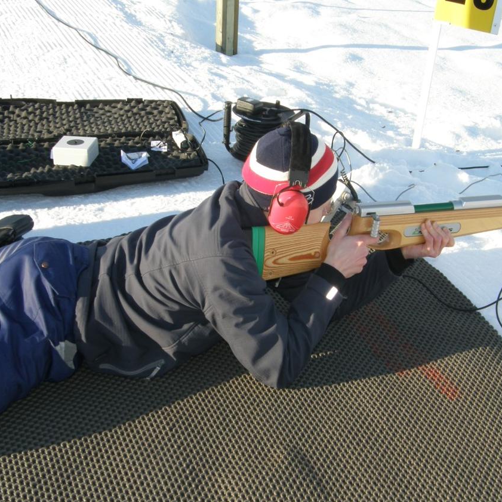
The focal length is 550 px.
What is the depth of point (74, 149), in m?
3.62
